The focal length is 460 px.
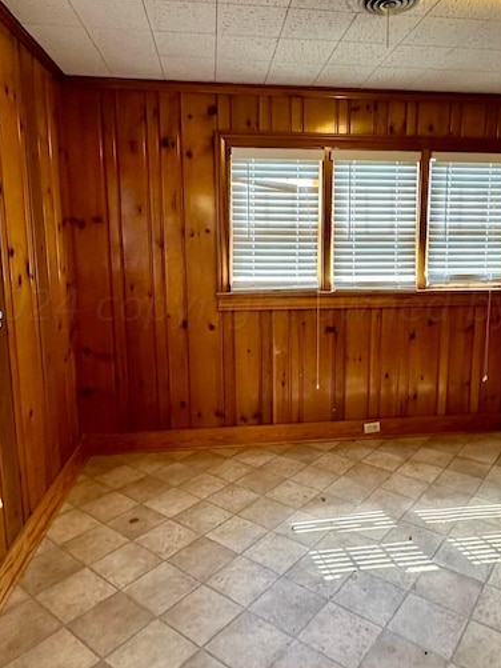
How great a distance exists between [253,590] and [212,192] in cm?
222

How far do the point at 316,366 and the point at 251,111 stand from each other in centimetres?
176

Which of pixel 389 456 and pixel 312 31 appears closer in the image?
pixel 312 31

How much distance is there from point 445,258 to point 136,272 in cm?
214

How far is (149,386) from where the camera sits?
10.4 ft

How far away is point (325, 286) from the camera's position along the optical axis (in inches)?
123

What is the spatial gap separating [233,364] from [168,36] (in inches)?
77.2

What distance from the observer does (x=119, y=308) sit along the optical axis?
3.07 metres

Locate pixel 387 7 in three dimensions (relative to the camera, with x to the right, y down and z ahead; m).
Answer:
(0.58, -1.38, 1.82)

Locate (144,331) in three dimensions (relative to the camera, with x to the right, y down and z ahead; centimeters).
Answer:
(-70, -3, 310)

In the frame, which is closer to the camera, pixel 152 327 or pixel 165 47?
pixel 165 47

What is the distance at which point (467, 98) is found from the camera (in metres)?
2.93

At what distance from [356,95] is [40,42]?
1856 millimetres

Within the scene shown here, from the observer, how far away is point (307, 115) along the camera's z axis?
2911 mm

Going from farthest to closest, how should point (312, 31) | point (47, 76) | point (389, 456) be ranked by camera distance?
point (389, 456) > point (47, 76) > point (312, 31)

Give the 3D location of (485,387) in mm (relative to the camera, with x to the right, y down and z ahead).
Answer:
(1764, 387, 3350)

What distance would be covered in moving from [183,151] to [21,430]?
186 cm

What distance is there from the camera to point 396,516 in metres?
2.38

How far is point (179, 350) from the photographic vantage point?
314 centimetres

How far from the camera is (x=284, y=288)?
3110mm

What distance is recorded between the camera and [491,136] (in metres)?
3.01

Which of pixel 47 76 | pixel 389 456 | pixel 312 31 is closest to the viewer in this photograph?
pixel 312 31
